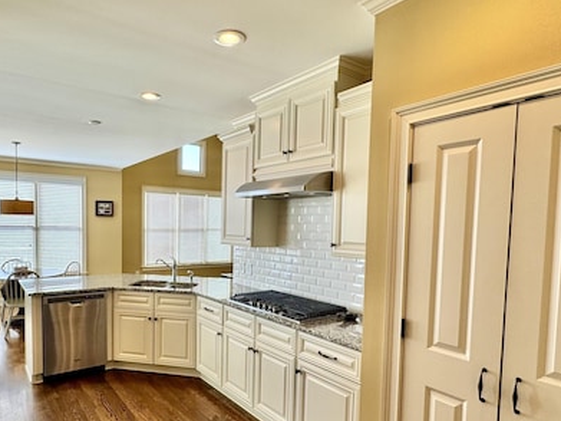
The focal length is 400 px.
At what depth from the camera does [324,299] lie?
3.08 meters

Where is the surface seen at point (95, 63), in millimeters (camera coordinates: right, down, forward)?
(-1236, -959, 2588)

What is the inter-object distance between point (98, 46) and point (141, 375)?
2906mm

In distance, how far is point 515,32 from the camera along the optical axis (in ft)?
5.34

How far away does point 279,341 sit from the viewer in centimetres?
264

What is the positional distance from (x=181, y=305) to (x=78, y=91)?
2029 millimetres

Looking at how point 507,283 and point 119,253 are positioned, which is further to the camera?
point 119,253

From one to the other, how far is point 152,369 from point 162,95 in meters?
2.59

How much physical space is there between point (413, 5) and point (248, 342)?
2267mm

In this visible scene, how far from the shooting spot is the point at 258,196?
3190 mm

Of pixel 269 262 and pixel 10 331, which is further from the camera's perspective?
pixel 10 331

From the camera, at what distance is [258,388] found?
279cm

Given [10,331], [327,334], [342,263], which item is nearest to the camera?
[327,334]

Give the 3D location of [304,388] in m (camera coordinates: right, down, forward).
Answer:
(0.14, 1.13, 2.44)

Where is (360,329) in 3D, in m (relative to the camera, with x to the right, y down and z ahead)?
(0.47, 0.73, 2.43)

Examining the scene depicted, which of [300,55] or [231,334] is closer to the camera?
[300,55]

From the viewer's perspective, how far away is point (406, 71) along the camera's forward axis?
6.40ft

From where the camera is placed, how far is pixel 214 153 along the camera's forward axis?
28.8ft

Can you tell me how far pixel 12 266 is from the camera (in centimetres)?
615

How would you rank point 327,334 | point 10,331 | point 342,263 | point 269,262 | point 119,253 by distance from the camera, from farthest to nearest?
point 119,253, point 10,331, point 269,262, point 342,263, point 327,334

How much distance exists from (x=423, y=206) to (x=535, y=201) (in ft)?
1.33

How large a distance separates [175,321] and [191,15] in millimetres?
2594

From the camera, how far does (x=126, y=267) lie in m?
7.54
